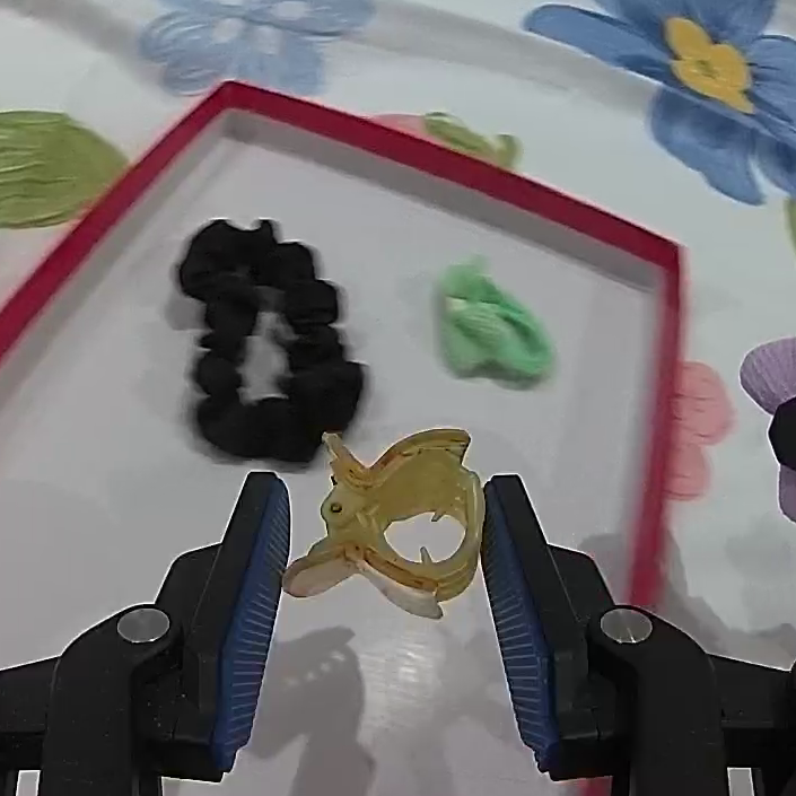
Width of the black scrunchie seen at <242, 271> greater than 2.3 cm? Answer yes or no. Yes.
If I'm looking through this camera, how far away is the yellowish clip seen at <423, 474>? Use cm. 11.9
